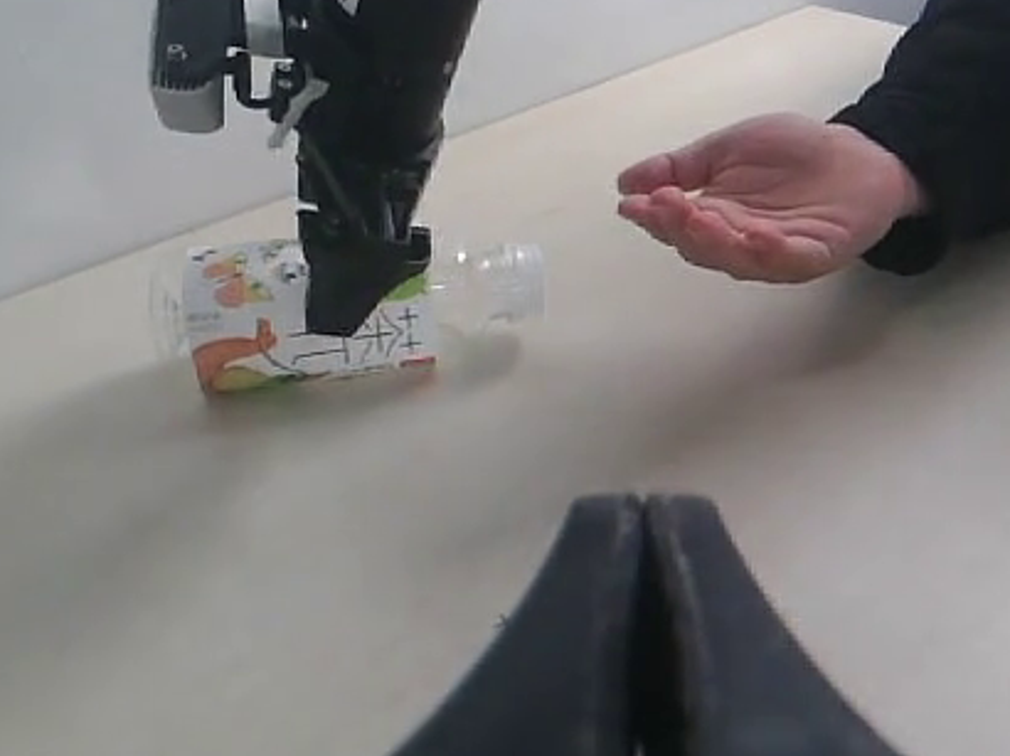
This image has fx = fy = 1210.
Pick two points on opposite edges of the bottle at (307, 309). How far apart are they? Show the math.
Physical size ≈ 21.1 cm
Edges: (153, 326), (542, 285)
Size in pixels = sqrt((542 - 153)^2 + (326 - 285)^2) = 391 px
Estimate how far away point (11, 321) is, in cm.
66.1
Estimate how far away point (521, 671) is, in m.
0.083
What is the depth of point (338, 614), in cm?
45.7
